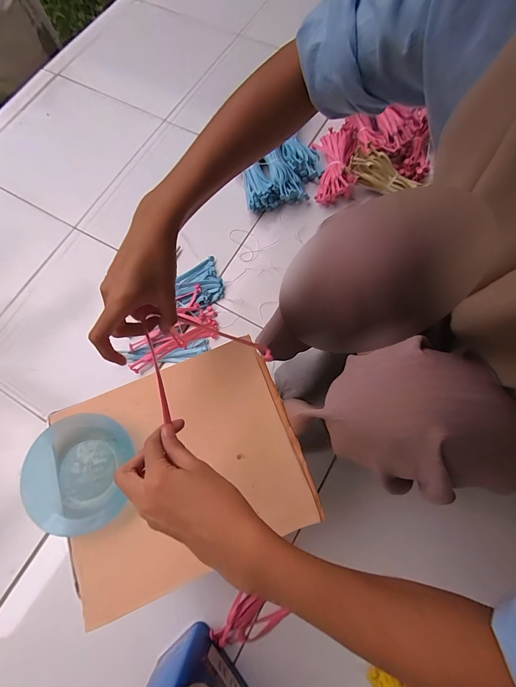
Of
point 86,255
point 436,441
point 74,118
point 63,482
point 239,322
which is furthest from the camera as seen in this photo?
point 74,118

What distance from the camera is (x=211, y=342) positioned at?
0.669 meters

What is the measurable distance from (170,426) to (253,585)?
0.446 ft

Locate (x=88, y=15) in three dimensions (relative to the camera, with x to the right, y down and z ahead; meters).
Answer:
(-0.698, -1.350, 1.284)

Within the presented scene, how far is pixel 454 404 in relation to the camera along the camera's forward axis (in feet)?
0.700

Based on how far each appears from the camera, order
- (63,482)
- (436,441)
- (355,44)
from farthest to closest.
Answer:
(63,482)
(355,44)
(436,441)

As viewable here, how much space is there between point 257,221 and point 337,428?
0.602 m

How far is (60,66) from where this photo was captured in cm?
89.6

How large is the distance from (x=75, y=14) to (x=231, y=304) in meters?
1.518

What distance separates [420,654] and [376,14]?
0.421 metres

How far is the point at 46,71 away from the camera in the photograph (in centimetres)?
87.2

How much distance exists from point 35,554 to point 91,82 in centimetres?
134.7

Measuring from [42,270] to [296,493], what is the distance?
2.509 ft

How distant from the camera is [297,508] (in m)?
0.356

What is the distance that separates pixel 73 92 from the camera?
0.883 metres

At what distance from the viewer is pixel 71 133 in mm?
924

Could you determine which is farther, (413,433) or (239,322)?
(239,322)

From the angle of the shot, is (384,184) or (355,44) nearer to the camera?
(355,44)

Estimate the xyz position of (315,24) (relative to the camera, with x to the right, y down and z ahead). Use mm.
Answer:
(45, -253, 248)

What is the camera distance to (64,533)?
340mm

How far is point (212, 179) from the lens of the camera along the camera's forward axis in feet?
0.936

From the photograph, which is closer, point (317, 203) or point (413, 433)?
point (413, 433)

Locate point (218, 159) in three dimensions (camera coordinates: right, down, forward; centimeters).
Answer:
(-3.5, -16.4, 27.8)
